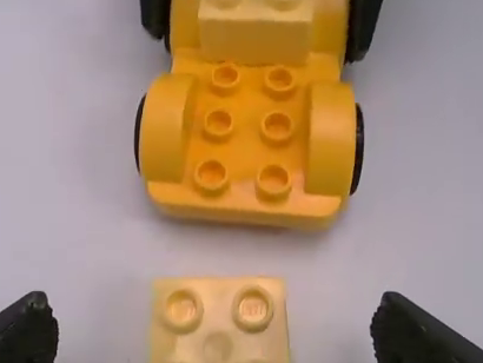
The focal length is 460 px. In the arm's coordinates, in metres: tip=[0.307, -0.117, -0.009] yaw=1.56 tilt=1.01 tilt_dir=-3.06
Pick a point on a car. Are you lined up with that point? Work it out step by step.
Car: at (246, 202)
Going straight down, the gripper lands at: (218, 329)
Gap right in the image: about 0.008 m
Gap up in the image: about 0.032 m
Image right, in the arm's axes = (cos(yaw), sin(yaw)) = (cos(1.56), sin(1.56)) = (0.011, 1.000)
Image up, in the arm's axes = (-sin(yaw), cos(yaw)) = (-1.000, 0.011)
Move = gap right * image right + gap up * image up = 0.008 * (0.011, 1.000) + 0.032 * (-1.000, 0.011) = (-0.032, 0.008) m
Target = tip + move = (0.307, -0.117) + (-0.032, 0.008) = (0.275, -0.109) m
Distance to move = sqrt((-0.032)^2 + 0.008^2) = 0.033 m
Lined up (within 0.02 m)? 0.033 >= 0.02, so no
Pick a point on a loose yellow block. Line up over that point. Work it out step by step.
Loose yellow block: at (218, 349)
Going straight down, the gripper lands at: (218, 329)
Gap right in the image: about 0.000 m
Gap up in the image: about -0.004 m
Image right, in the arm's axes = (cos(yaw), sin(yaw)) = (cos(1.56), sin(1.56)) = (0.011, 1.000)
Image up, in the arm's axes = (-sin(yaw), cos(yaw)) = (-1.000, 0.011)
Move = gap right * image right + gap up * image up = 0.000 * (0.011, 1.000) + (-0.004) * (-1.000, 0.011) = (0.004, 0.000) m
Target = tip + move = (0.307, -0.117) + (0.004, 0.000) = (0.311, -0.117) m
Distance to move = sqrt(0.004^2 + 0.000^2) = 0.004 m
Lined up before the move (within 0.02 m)? 0.004 < 0.02, so yes
